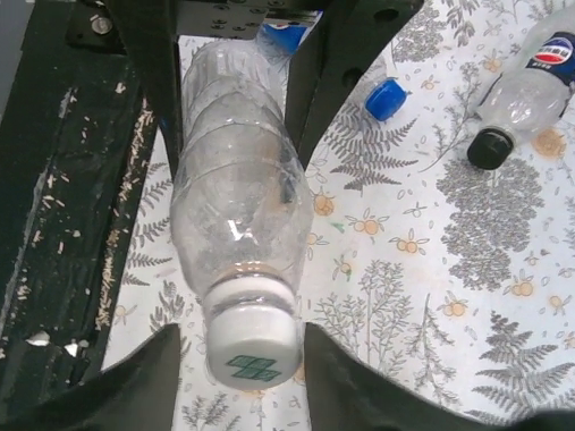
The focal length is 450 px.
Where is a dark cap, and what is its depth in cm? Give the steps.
Pixel: (491, 146)
Opposite edges: (474, 138), (505, 159)
Apparent size = √((505 - 474)² + (159 - 138)²) = 37 px
True size ≈ 3.0 cm
Distance = focal length · true size / apparent size = 450 · 3.0 / 37 = 36.5 cm
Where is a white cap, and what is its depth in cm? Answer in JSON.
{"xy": [252, 339], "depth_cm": 12.9}
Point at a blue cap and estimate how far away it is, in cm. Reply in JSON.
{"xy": [388, 96], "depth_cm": 35.6}
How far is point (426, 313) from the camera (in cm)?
35.0
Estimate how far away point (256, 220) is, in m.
0.149
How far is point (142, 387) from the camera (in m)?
0.092
